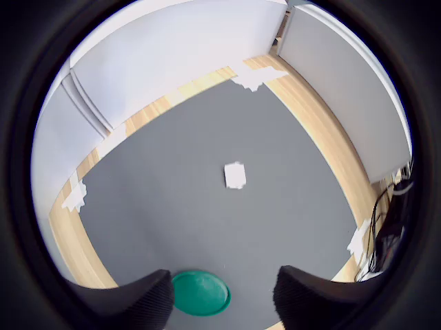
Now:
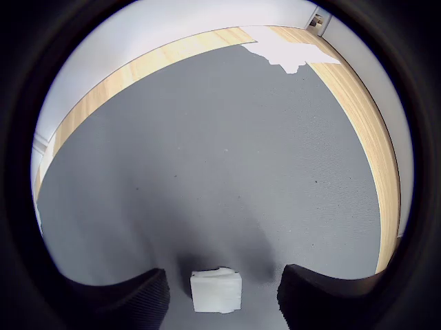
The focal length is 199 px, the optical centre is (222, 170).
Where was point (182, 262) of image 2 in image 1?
[219, 164]
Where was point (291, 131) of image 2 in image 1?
[254, 115]
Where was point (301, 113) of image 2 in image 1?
[258, 108]
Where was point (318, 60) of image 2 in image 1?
[271, 78]
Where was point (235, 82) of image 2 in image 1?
[230, 99]
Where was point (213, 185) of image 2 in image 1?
[227, 134]
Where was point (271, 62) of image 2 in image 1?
[244, 87]
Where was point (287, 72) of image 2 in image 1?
[252, 91]
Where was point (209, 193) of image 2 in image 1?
[226, 137]
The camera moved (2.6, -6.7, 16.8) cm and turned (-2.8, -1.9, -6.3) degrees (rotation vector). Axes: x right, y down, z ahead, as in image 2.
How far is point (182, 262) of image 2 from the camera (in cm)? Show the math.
Match in image 1: (219, 164)
Lens distortion: too large to triangulate
Depth ~ 8.5 cm
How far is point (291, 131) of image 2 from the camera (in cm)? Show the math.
Match in image 1: (254, 115)
Lens distortion: too large to triangulate
Depth ~ 10.4 cm
